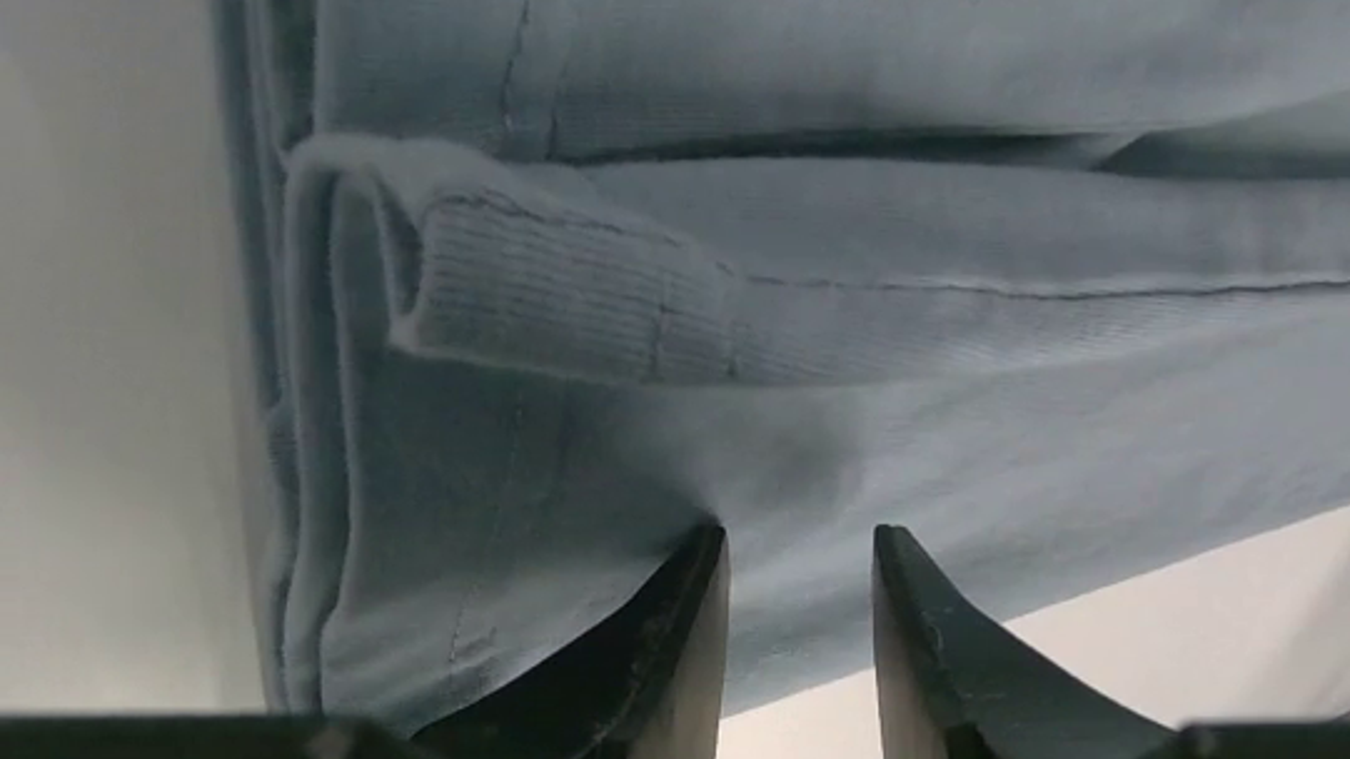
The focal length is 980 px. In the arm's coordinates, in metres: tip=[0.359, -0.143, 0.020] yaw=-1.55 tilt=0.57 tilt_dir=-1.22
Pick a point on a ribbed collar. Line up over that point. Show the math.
Ribbed collar: at (540, 293)
Spot straight below the gripper: (772, 523)
Offset right in the picture ~ -0.032 m
Offset up in the picture ~ 0.061 m
Picture right, in the arm's axes = (cos(yaw), sin(yaw)) = (cos(-1.55), sin(-1.55)) = (0.021, -1.000)
Picture up, in the arm's axes = (-sin(yaw), cos(yaw)) = (1.000, 0.021)
Move = offset right * picture right + offset up * picture up = -0.032 * (0.021, -1.000) + 0.061 * (1.000, 0.021) = (0.060, 0.033) m
New position = tip + move = (0.359, -0.143) + (0.060, 0.033) = (0.419, -0.110) m
Distance to move = sqrt(0.060**2 + 0.033**2) = 0.068 m
Lined up to begin with (within 0.02 m)? 0.068 >= 0.02, so no
